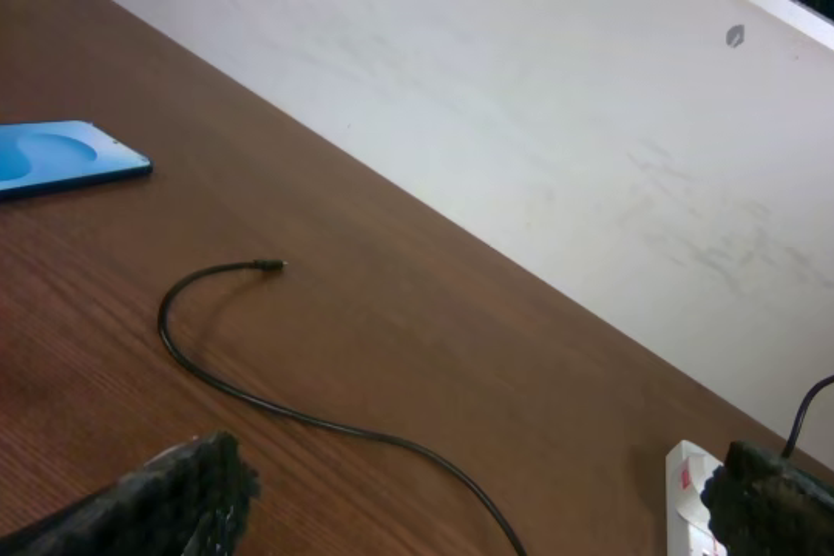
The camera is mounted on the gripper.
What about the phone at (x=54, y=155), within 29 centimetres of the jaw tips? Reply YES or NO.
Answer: NO
